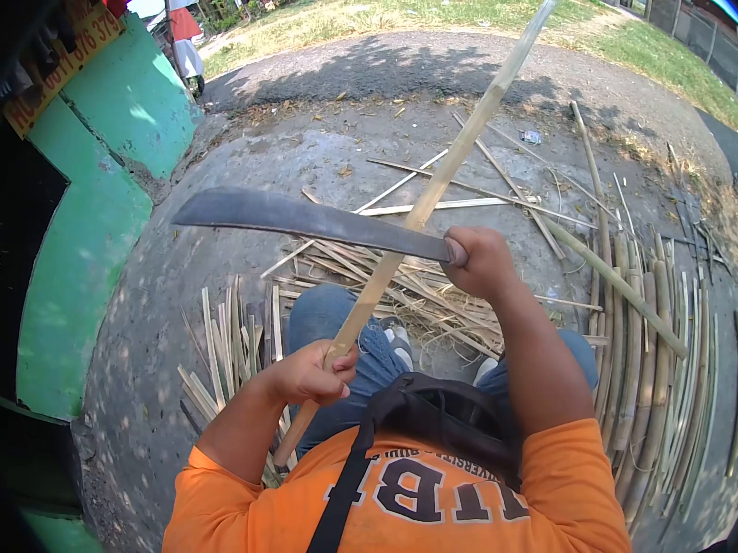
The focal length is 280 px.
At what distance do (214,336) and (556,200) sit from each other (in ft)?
4.609

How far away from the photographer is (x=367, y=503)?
0.203 meters

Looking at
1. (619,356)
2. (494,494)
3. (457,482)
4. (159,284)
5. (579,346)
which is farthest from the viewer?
(159,284)

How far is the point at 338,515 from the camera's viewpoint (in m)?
0.181

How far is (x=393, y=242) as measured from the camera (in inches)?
10.95

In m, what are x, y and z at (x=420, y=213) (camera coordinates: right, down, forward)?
(0.056, -0.070, 0.306)

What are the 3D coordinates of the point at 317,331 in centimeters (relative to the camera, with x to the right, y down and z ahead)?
(-8.4, 8.9, 45.1)

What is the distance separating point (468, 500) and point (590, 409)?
0.694ft

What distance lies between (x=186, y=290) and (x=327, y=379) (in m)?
1.036

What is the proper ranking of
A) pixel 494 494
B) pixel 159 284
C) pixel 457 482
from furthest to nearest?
pixel 159 284, pixel 457 482, pixel 494 494

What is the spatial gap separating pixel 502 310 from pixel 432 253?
12.6cm

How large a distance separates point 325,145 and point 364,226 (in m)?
1.217

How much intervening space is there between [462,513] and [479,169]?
3.821 feet

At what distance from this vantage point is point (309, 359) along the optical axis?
12.42 inches

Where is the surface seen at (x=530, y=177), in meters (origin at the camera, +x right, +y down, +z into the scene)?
(0.665, -0.420, 0.995)

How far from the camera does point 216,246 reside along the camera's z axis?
1.115 m

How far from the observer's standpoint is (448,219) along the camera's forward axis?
39.18 inches

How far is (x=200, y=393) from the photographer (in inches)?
31.30

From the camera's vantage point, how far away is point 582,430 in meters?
0.226

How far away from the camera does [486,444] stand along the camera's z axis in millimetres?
286

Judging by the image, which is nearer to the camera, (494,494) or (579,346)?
(494,494)
